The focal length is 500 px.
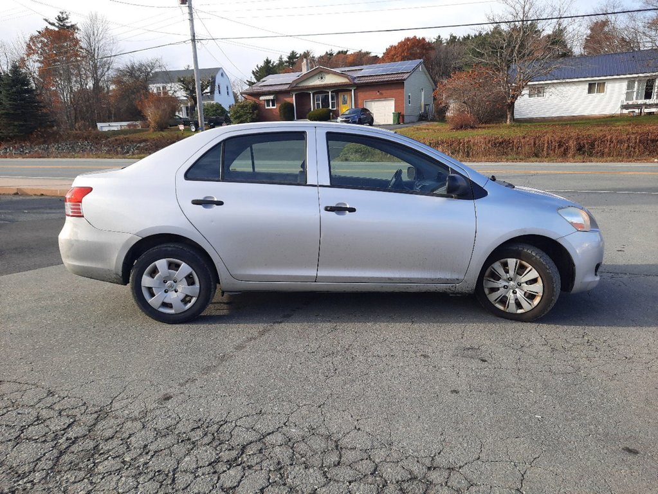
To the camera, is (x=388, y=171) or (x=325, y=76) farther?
(x=325, y=76)

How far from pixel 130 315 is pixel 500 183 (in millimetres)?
3768

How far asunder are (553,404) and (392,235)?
1.81 metres

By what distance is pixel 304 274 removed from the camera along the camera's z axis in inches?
174

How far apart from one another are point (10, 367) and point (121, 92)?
5852 centimetres

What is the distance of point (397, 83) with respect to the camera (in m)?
44.1

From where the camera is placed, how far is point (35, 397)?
329cm

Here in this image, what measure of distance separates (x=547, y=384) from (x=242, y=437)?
6.78 feet

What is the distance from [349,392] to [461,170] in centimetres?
230

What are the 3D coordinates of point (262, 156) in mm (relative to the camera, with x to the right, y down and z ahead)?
(-603, -814, 4484)

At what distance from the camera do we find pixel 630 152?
67.7 feet

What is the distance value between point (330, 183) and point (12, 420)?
284 centimetres

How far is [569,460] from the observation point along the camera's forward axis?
103 inches

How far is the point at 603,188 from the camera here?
512 inches

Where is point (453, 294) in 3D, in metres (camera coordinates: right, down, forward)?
(1.14, 0.43, 4.55)

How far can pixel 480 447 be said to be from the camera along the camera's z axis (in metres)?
2.74

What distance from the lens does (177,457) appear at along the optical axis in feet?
8.75

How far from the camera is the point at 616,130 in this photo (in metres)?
22.0

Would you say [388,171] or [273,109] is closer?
[388,171]

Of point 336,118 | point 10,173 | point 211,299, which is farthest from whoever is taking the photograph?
point 336,118

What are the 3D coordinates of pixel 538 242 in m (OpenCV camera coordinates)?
(1.90, -0.04, 4.51)

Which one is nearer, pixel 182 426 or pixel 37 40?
pixel 182 426

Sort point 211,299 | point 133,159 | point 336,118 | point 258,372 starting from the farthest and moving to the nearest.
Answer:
point 336,118 > point 133,159 > point 211,299 > point 258,372
